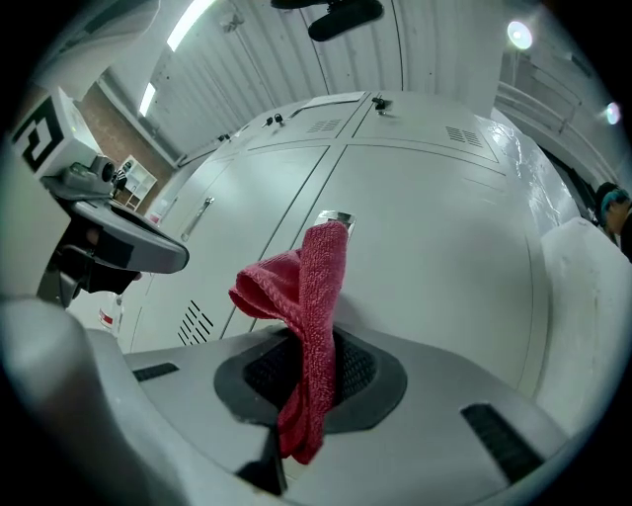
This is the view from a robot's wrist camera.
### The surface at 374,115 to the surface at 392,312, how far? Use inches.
It's about 15.5 inches.

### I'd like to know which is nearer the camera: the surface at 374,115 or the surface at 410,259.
Closer: the surface at 410,259

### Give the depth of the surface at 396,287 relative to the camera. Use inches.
The surface at 396,287 sits about 4.4 inches away.

